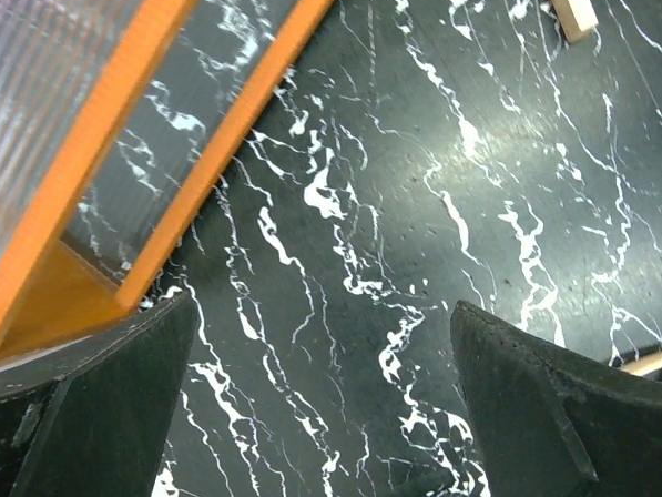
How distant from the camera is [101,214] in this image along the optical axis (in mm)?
398

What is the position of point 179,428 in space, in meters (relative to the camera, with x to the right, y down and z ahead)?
(-0.142, 0.168, 0.401)

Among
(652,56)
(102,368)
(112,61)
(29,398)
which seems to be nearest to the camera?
(29,398)

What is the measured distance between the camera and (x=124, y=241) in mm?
395

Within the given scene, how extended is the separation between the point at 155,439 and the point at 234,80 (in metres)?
0.320

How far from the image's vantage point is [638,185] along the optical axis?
32.2 centimetres

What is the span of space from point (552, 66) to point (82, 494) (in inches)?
14.75

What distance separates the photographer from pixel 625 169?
323mm

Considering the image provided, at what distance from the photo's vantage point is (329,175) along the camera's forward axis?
0.362 meters

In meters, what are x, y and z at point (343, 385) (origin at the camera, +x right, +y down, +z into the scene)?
(0.010, 0.117, 0.370)

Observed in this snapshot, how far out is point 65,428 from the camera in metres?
0.076

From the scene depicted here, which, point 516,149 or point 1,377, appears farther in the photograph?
point 516,149

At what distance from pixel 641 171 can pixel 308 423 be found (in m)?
0.330

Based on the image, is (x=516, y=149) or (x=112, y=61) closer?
(x=112, y=61)

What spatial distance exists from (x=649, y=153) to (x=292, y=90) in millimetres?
276

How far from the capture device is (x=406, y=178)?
351mm

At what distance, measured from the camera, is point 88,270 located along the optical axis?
0.393m

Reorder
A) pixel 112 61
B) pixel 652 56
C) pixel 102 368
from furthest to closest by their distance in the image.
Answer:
pixel 652 56 → pixel 112 61 → pixel 102 368

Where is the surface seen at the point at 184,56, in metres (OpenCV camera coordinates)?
(-0.127, -0.167, 0.375)

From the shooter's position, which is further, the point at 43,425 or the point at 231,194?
the point at 231,194

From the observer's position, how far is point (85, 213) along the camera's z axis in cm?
40.1

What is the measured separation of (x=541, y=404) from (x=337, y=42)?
1.102ft

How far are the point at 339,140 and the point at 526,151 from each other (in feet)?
0.476
